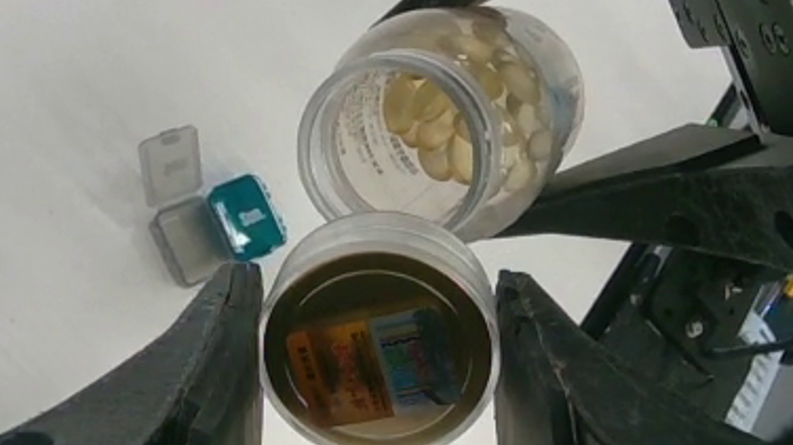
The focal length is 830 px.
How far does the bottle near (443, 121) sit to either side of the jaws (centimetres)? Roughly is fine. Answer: 1 cm to the right, more or less.
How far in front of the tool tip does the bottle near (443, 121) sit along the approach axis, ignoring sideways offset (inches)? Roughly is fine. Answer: 1 in more.
